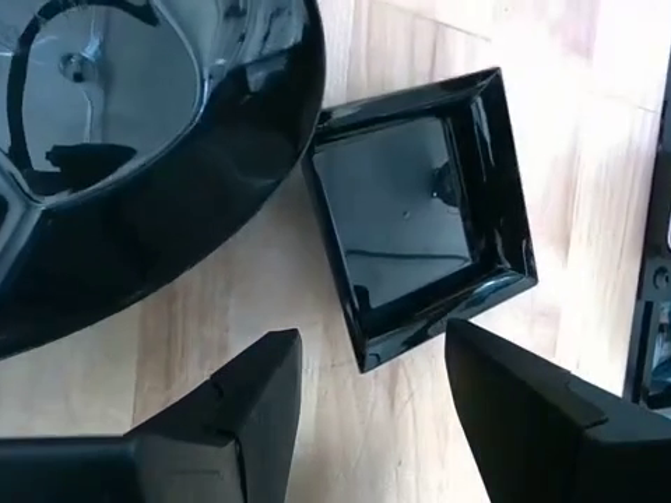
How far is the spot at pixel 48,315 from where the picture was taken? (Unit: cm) 6.6 centimeters
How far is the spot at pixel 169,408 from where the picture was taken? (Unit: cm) 6.5 centimeters
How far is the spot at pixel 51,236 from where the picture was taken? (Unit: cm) 6.4 centimeters
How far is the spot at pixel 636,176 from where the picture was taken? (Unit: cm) 17.1 centimeters
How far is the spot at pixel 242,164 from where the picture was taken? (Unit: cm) 7.5 centimeters
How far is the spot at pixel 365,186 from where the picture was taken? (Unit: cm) 11.5 centimeters
